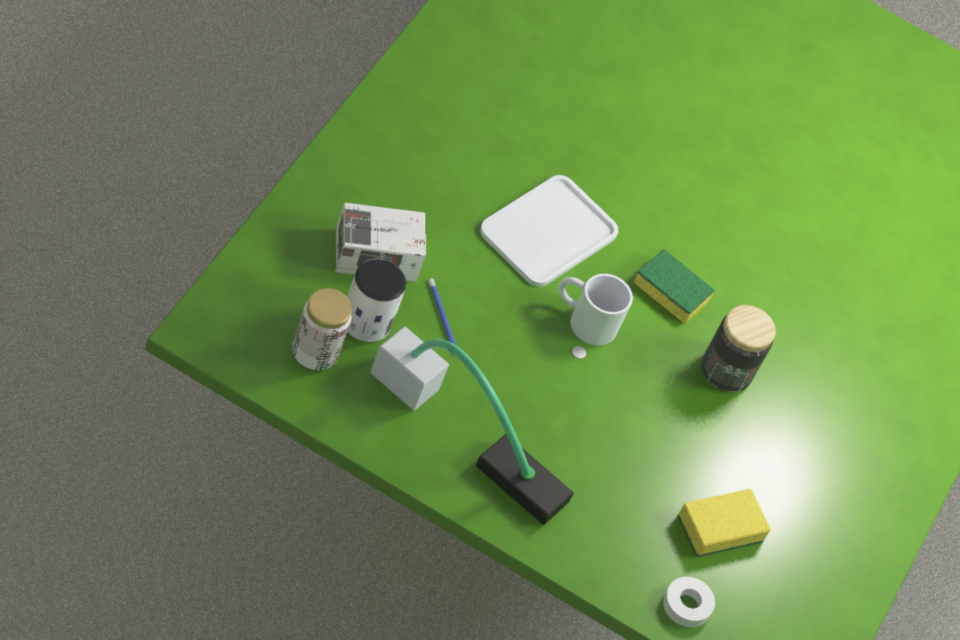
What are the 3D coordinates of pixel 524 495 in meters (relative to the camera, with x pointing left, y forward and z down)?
(-0.062, 3.636, 0.243)

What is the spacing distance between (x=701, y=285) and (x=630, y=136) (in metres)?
0.313

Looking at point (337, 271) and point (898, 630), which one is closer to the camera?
point (337, 271)

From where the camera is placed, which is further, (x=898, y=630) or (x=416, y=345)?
(x=898, y=630)

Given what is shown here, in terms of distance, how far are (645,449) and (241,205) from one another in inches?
48.36

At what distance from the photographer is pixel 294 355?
3706 millimetres

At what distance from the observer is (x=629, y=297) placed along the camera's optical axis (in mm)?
3821

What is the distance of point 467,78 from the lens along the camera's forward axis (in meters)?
4.099

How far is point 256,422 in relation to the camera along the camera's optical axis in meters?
4.456

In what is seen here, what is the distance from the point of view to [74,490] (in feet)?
14.090

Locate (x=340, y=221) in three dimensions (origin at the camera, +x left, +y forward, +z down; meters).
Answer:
(0.204, 3.828, -0.144)

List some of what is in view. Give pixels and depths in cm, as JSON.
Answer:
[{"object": "box", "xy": [380, 238], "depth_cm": 378.9}, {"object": "mug", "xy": [598, 307], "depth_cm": 389.0}]

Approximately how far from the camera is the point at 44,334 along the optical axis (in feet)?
14.625

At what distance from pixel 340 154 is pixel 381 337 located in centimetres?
34.2

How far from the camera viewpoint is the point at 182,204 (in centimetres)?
468.8

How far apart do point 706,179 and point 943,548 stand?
3.133 feet

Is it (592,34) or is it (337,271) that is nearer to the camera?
(337,271)

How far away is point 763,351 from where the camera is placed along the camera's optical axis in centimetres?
378.9
